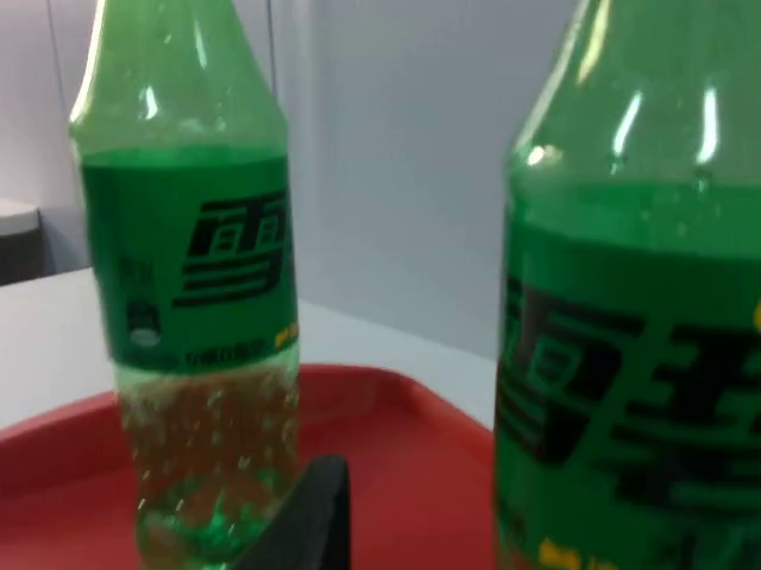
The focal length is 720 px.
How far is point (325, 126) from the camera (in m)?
0.520
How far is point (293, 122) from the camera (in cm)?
54.4
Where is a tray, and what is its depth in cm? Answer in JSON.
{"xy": [419, 456], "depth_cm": 34.5}
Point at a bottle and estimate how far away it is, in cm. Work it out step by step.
Pixel: (178, 124)
Opposite edges: (99, 288), (293, 276)
Span in pixels = sqrt((293 - 99)**2 + (288 - 276)**2) = 194 px
True span ~ 5.6 cm
Depth = focal length * true span / span in pixels = 720 * 5.6 / 194 = 20.8 cm
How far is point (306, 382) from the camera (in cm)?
38.0
